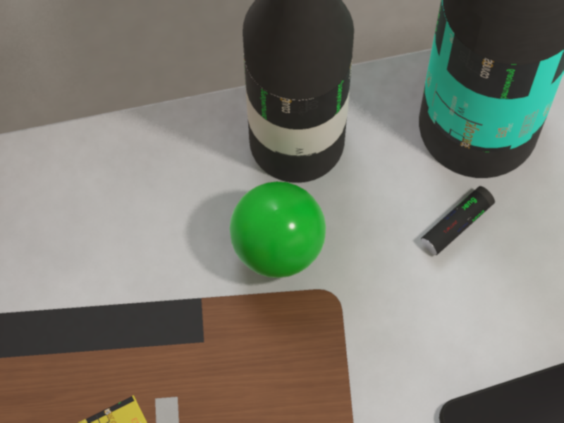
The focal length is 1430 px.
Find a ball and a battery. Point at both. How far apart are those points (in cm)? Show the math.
Ball: pixel (278, 229), depth ≈ 81.4 cm
Battery: pixel (457, 220), depth ≈ 86.0 cm
Offset across the image ≈ 10.8 cm
Depth offset = 86.0 - 81.4 = 4.6 cm
Total distance = √(offset across the image² + depth offset²) = √(10.8² + 4.6²) = 11.7 cm
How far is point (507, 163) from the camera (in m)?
0.870
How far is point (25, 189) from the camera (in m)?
0.884
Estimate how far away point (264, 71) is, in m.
0.760
